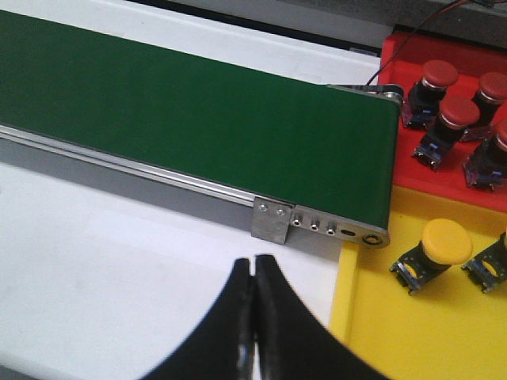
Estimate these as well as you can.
A gripper closing on the red button at (439, 73) needs an opening of about 3.4 cm.
Between the red tray at (472, 61) and the yellow button at (446, 241), the object deeper in the scene is the red tray.
Between the red button at (439, 73) and the yellow tray at (444, 332), the one that lies farther from the camera is the red button.
To fit around the yellow button at (446, 241), the fingers should spread 3.6 cm.
